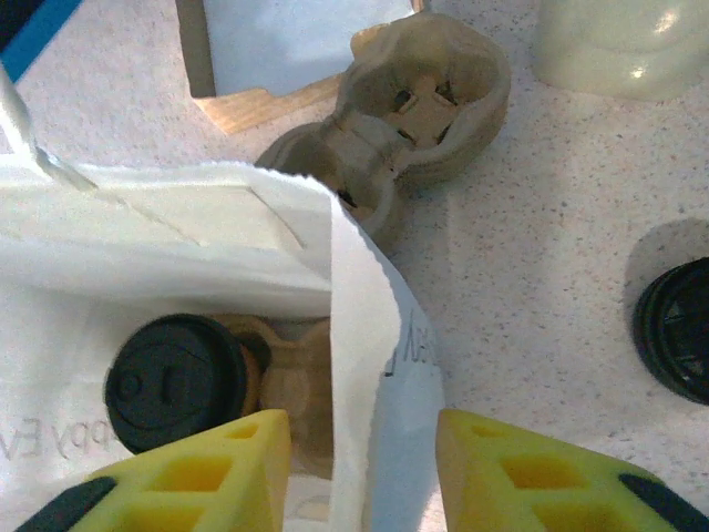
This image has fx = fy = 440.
Prompt: So is the point at (679, 184) further from the camera than 20 cm, would you say? Yes or no?
Response: Yes

Prompt: Is the black lid @ (678, 330) in excess of 10 cm from the lens? Yes or no?
Response: Yes

Prompt: the point at (178, 95) vs the point at (607, 429), which is further away
Response: The point at (178, 95)

Prompt: What's the camera's distance to the point at (497, 109)?
Response: 27.7 cm

Prompt: If I'm looking through this camera, how far away is the point at (326, 173)?
Response: 33.6 cm

